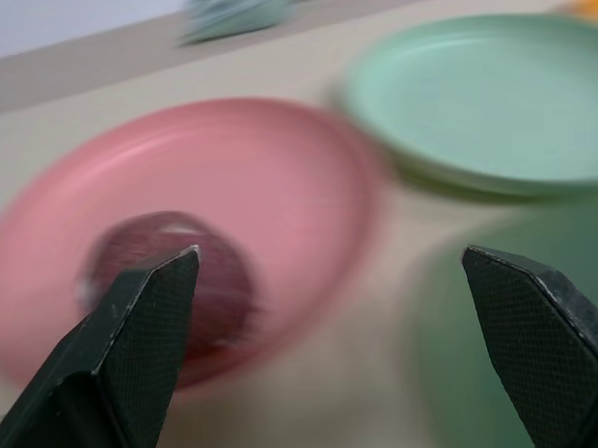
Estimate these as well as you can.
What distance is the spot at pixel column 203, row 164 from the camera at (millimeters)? Roughly 244 millimeters
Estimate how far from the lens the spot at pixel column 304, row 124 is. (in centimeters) Roughly 24.0 centimeters
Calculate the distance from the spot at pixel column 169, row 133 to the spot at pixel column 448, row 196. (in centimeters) Roughly 18.4 centimeters
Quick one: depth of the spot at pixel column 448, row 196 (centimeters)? Roughly 19.7 centimeters
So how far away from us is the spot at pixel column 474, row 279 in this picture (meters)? Roughly 0.097 meters
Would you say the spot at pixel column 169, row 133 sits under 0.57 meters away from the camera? Yes
